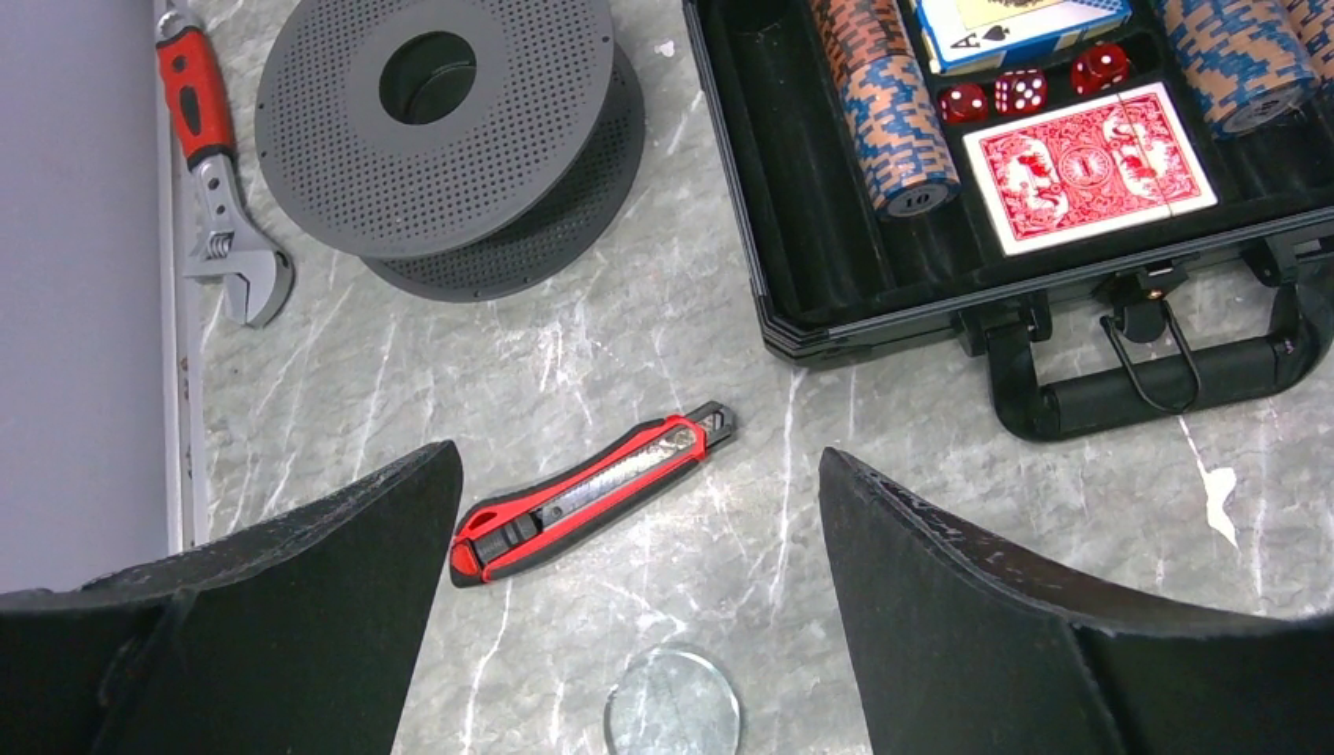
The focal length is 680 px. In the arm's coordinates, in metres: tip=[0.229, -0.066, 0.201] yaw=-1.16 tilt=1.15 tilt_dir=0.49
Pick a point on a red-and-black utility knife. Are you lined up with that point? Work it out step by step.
Red-and-black utility knife: pixel (521, 527)
Going straight down, the gripper lands at: (721, 516)
Offset right in the image ≈ -0.096 m
Offset up in the image ≈ -0.006 m
Image right, in the arm's axes = (cos(yaw), sin(yaw)) = (cos(-1.16), sin(-1.16)) = (0.399, -0.917)
Image up, in the arm's axes = (-sin(yaw), cos(yaw)) = (0.917, 0.399)
Move = offset right × image right + offset up × image up = -0.096 × (0.399, -0.917) + (-0.006) × (0.917, 0.399) = (-0.044, 0.086) m
New position = tip + move = (0.229, -0.066) + (-0.044, 0.086) = (0.185, 0.020) m
Distance to move = √((-0.044)² + 0.086²) = 0.097 m
Lined up (within 0.02 m)? 0.097 ≥ 0.02, so no
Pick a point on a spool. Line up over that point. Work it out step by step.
Spool: pixel (452, 109)
Going straight down, the gripper lands at: (721, 516)
Offset right in the image ≈ -0.141 m
Offset up in the image ≈ 0.215 m
Image right, in the arm's axes = (cos(yaw), sin(yaw)) = (cos(-1.16), sin(-1.16)) = (0.399, -0.917)
Image up, in the arm's axes = (-sin(yaw), cos(yaw)) = (0.917, 0.399)
Move = offset right × image right + offset up × image up = -0.141 × (0.399, -0.917) + 0.215 × (0.917, 0.399) = (0.141, 0.215) m
New position = tip + move = (0.229, -0.066) + (0.141, 0.215) = (0.370, 0.149) m
Distance to move = √(0.141² + 0.215²) = 0.257 m
Lined up already (within 0.02 m)? 0.257 ≥ 0.02, so no
